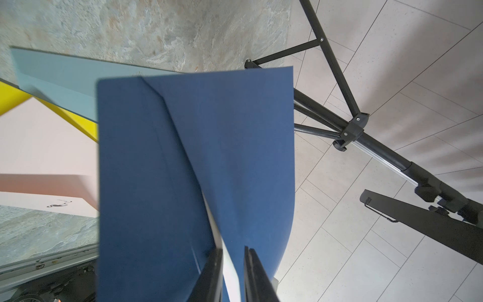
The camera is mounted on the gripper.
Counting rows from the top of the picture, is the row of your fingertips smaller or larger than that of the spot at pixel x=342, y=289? Smaller
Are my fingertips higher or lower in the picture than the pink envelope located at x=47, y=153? Lower
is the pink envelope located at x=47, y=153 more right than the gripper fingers Nope
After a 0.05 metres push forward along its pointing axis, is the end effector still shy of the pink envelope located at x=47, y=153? Yep
